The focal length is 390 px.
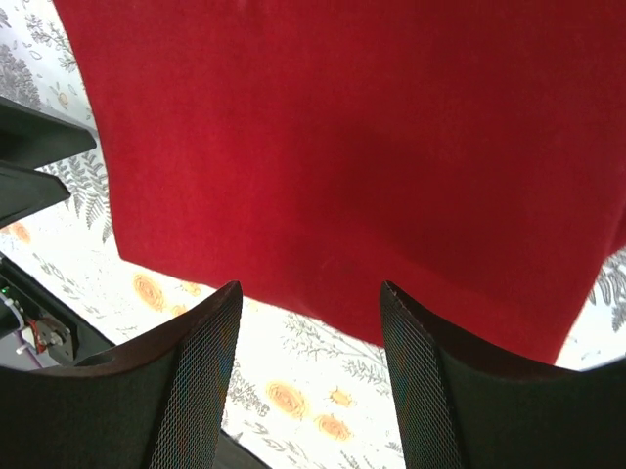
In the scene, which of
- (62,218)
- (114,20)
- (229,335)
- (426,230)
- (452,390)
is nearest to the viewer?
(452,390)

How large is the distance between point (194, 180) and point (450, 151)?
12.9cm

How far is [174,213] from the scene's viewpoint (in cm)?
21.7

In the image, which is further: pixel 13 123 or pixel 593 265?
pixel 13 123

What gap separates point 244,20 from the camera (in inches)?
6.16

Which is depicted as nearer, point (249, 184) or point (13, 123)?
point (249, 184)

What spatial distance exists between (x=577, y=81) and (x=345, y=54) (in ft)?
0.252

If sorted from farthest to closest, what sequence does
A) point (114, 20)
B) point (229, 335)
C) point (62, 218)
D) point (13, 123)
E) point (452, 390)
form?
point (62, 218)
point (13, 123)
point (114, 20)
point (229, 335)
point (452, 390)

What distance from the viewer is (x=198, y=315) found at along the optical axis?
0.106 metres

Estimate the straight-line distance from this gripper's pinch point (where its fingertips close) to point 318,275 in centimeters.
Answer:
4.0

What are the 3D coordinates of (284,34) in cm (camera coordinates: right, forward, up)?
(-1.2, 15.1, 8.1)

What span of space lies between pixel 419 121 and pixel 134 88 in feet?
0.482

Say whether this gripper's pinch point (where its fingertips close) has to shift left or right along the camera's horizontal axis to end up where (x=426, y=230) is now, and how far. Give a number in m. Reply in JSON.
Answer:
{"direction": "right", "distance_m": 0.048}

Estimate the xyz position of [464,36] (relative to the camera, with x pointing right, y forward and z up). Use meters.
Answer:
(0.050, 0.127, 0.067)

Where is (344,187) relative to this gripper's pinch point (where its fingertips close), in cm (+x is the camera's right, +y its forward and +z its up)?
(1.5, 1.6, 4.1)

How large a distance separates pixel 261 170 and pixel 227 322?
84 millimetres

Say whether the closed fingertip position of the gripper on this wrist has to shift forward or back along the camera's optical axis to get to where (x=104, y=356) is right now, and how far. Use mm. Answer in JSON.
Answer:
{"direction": "back", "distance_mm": 71}

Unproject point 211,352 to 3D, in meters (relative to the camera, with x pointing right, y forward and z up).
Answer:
(-0.027, 0.103, -0.031)

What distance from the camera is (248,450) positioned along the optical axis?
371mm

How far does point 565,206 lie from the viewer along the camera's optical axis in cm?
12.9

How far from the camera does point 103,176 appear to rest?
0.286 meters

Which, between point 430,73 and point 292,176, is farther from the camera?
point 292,176

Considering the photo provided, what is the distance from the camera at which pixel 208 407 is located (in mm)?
102

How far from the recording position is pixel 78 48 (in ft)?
0.648

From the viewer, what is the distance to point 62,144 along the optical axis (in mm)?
253

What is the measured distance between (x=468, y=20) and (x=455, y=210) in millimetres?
65

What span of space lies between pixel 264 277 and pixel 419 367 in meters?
0.123
